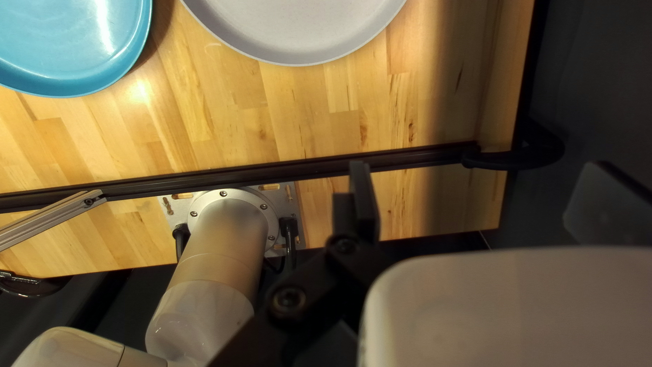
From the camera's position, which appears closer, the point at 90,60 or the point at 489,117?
the point at 90,60

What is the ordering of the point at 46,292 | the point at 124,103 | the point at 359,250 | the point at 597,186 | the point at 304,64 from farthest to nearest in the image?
the point at 46,292
the point at 124,103
the point at 304,64
the point at 597,186
the point at 359,250

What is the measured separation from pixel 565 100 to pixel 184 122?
19.28 inches

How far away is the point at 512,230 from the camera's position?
2.097 ft

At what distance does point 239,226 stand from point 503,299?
387 mm

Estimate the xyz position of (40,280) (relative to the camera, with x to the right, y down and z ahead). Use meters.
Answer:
(-0.447, 0.156, 0.571)

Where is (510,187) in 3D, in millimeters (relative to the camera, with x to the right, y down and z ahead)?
(266, 8, 510)

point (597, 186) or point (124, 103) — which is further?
point (124, 103)

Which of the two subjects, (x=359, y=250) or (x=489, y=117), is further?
(x=489, y=117)

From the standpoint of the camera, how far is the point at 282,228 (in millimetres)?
514

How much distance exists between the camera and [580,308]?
6.5 centimetres

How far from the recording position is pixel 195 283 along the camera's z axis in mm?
353

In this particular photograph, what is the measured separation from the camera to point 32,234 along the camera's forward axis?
411mm

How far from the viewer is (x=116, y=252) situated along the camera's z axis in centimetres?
54.5

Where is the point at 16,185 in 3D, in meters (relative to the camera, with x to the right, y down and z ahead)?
(-0.407, 0.004, 0.478)

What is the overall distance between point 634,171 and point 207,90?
483mm

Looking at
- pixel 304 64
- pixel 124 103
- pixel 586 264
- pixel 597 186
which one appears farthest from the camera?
pixel 124 103

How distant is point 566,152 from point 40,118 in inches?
26.44

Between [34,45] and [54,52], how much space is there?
0.020m

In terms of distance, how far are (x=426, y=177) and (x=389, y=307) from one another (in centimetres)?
43.6

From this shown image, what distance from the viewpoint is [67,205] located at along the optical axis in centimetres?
43.1

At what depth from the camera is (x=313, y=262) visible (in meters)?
0.105

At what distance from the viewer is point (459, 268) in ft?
0.245
